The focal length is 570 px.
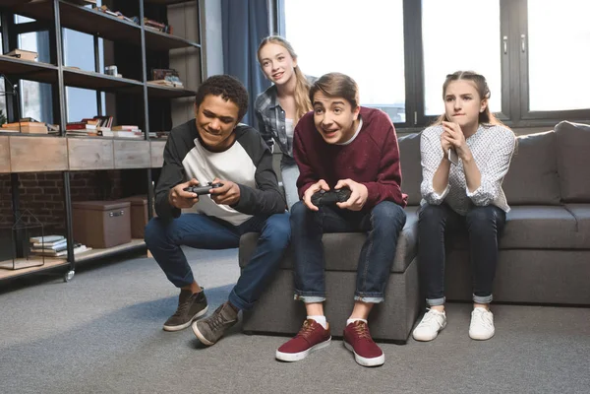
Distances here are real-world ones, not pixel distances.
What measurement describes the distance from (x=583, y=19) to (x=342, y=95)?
8.51 ft

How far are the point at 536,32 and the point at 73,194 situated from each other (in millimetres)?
3432

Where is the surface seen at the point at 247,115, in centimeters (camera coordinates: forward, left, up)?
(409, 34, 58)

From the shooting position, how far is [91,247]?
3344 millimetres

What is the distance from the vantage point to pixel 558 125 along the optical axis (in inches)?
104

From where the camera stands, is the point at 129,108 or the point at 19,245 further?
the point at 129,108

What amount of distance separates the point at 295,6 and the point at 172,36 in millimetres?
988

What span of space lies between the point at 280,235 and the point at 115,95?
9.17 feet

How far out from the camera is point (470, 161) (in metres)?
1.85

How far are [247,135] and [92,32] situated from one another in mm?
2200

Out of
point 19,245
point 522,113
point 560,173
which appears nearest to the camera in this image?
point 560,173

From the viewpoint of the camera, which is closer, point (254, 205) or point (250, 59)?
point (254, 205)

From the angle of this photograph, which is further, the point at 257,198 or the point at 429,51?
the point at 429,51

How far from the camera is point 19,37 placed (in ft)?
11.1

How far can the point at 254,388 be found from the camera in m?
1.45

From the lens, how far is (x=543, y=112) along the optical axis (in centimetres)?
352

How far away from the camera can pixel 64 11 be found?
10.2ft

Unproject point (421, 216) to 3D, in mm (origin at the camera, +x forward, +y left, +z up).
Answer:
(1953, -432, -66)

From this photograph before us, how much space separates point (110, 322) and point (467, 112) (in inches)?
59.2

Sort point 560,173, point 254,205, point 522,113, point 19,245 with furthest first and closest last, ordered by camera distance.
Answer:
1. point 522,113
2. point 19,245
3. point 560,173
4. point 254,205

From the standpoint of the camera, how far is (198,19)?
4.11 m

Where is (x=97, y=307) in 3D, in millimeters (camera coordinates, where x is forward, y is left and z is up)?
(2367, 817, -458)

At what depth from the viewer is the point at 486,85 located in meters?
2.01
